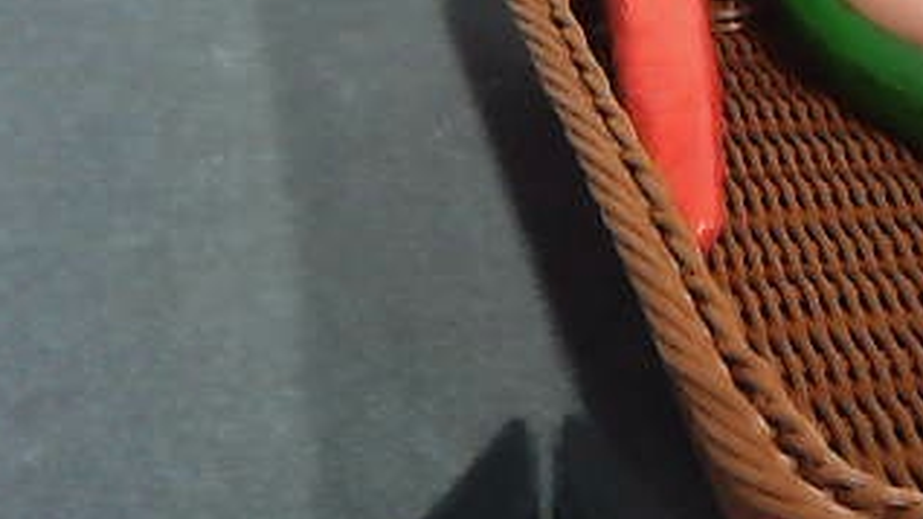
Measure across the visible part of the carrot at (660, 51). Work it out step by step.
Real size ≈ 2.9 cm
Edge pixels: (613, 55), (715, 47)
Size in pixels = √((715 - 613)² + (55 - 47)²) = 102 px
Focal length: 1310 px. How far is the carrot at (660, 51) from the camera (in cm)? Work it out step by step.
Depth = focal length · real size / size in pixels = 1310 · 2.9 / 102 = 37.2 cm
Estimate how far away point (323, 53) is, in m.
0.428
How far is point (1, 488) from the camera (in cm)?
26.5
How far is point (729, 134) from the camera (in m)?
0.392
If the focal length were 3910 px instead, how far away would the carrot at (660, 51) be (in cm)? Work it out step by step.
Depth = focal length · real size / size in pixels = 3910 · 2.9 / 102 = 111.2 cm
